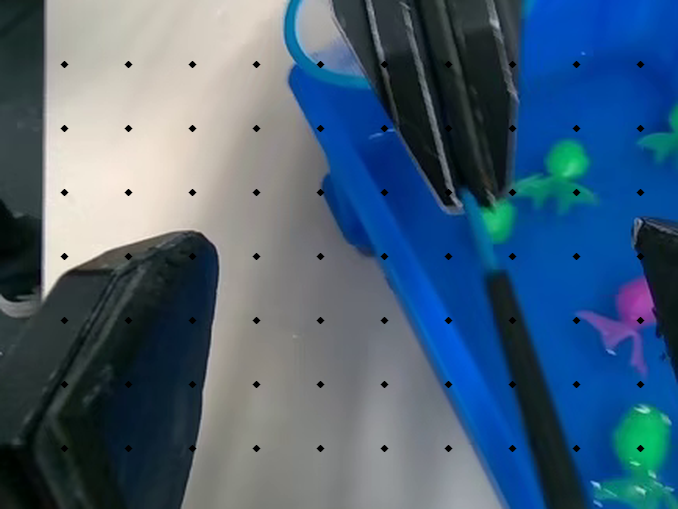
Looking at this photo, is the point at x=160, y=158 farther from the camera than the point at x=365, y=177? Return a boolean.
true
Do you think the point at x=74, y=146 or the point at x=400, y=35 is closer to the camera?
the point at x=400, y=35
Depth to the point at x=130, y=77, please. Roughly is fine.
0.40 metres
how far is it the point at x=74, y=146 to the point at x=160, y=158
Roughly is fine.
0.06 metres
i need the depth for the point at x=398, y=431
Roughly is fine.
0.25 metres
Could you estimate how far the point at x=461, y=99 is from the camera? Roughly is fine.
0.10 metres
